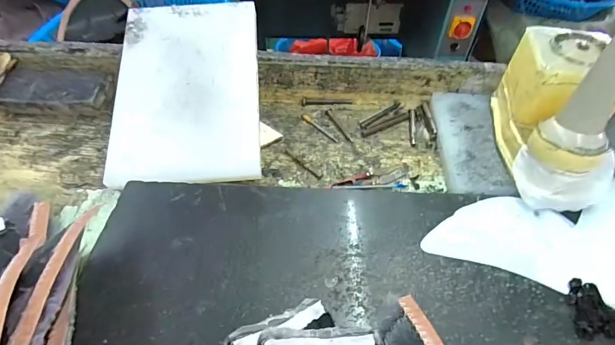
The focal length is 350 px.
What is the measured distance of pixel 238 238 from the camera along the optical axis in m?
0.39

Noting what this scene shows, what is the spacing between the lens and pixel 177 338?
0.32 meters

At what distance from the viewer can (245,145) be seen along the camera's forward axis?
487 mm

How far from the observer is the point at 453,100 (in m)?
0.55

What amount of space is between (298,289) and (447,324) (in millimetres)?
144

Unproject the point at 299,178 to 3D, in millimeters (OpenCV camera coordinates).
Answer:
(-11, 8, 488)

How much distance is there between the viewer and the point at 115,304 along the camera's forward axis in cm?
34.4

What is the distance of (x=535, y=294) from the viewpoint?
35.0cm

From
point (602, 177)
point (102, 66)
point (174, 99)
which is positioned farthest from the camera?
point (102, 66)

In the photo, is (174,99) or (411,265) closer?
(411,265)

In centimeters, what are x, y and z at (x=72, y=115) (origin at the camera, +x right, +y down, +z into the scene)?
(-36.8, -8.9, 55.6)

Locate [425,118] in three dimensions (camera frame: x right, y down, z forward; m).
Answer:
(0.189, -0.086, 0.566)

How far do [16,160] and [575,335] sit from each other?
0.70 metres

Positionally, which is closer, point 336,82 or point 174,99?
point 174,99

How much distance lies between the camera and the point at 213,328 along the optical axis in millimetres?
327

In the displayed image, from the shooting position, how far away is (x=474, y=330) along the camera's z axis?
1.074ft

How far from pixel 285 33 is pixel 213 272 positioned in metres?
1.52

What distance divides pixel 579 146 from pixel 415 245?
0.21 m

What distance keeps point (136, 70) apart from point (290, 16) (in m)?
1.24

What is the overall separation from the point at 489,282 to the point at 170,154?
0.41 m

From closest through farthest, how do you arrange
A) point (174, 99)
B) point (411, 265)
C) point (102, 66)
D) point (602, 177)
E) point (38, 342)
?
point (38, 342) < point (411, 265) < point (602, 177) < point (174, 99) < point (102, 66)

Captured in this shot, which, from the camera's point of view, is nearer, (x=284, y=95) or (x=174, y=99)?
(x=174, y=99)

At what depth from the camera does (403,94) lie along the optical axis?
58.5cm
